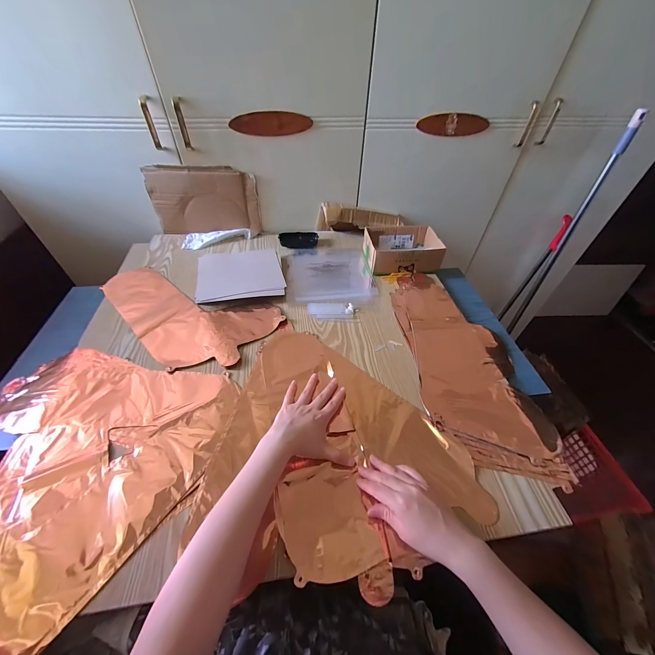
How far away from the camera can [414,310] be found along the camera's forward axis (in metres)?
0.650

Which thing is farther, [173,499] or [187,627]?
[173,499]

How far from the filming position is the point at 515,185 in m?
1.032

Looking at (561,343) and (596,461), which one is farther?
(561,343)

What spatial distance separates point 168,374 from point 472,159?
1.004m

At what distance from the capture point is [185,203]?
2.633ft

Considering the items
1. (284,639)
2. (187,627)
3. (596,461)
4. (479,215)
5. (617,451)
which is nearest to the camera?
(187,627)

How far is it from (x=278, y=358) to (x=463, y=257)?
859 mm

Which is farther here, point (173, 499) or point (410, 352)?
point (410, 352)

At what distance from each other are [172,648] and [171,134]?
0.895m

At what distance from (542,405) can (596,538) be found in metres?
0.306

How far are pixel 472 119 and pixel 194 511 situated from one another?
3.349ft

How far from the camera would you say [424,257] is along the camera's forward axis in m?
0.727

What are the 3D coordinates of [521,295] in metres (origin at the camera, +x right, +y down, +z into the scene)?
(0.825, -0.138, 1.215)

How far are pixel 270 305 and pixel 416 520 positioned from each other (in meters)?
0.479

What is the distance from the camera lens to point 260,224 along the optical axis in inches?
34.05

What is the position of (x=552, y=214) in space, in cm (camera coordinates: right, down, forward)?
(78.6, -39.5, 99.9)

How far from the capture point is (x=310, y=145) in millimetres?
755

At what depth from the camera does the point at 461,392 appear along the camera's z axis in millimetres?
509

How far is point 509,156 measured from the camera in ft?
2.700

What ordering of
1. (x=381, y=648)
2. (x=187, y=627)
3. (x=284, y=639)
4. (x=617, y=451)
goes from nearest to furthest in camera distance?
(x=187, y=627)
(x=284, y=639)
(x=381, y=648)
(x=617, y=451)

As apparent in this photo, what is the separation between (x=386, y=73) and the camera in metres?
0.822

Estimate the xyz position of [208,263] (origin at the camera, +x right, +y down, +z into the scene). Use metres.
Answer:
(-0.300, -0.161, 0.718)
